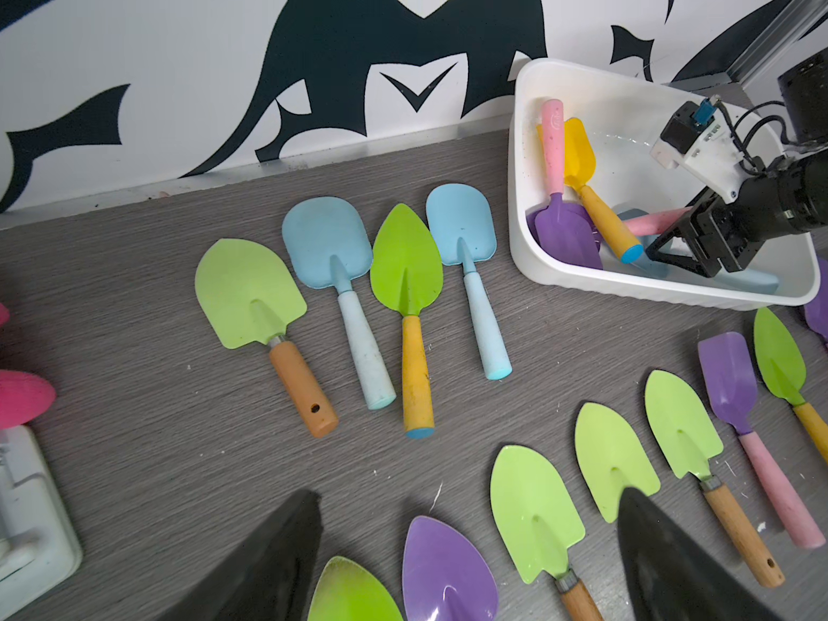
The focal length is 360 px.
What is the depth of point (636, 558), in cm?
8.4
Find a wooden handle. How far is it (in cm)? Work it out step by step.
Location: (316, 411)
Opposite edges: (277, 343), (328, 433)
Apparent span = sqrt((328 - 277)**2 + (433 - 343)**2) = 103 px
Physical span ~ 8.3 cm
Distance from the camera = focal length * physical span / apparent span = 360 * 8.3 / 103 = 29.0 cm
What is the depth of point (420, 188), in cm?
39.9
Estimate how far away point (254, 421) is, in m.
0.296
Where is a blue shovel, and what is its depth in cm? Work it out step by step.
Location: (323, 228)
Opposite edges: (311, 199), (385, 405)
Apparent span = sqrt((385 - 311)**2 + (405 - 199)**2) = 219 px
Physical span ~ 20.0 cm
Distance from the camera = focal length * physical span / apparent span = 360 * 20.0 / 219 = 32.9 cm
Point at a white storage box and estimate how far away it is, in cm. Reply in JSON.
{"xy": [623, 108], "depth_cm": 44.9}
